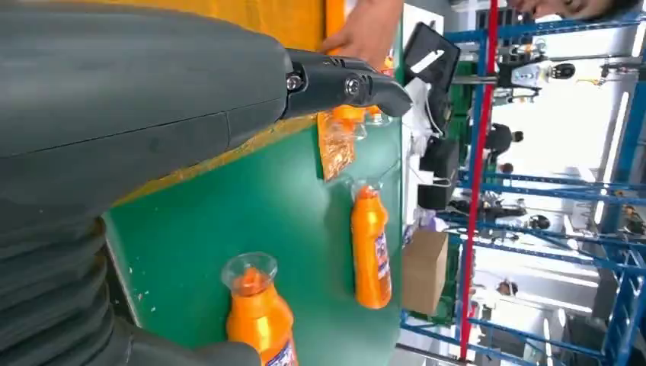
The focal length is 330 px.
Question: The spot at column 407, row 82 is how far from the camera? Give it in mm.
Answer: about 916 mm

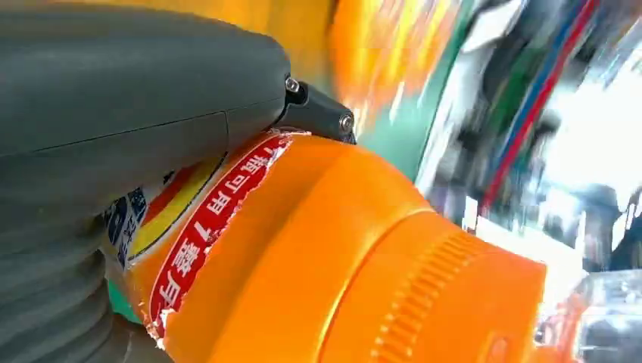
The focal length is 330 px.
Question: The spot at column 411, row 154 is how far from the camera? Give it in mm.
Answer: about 869 mm

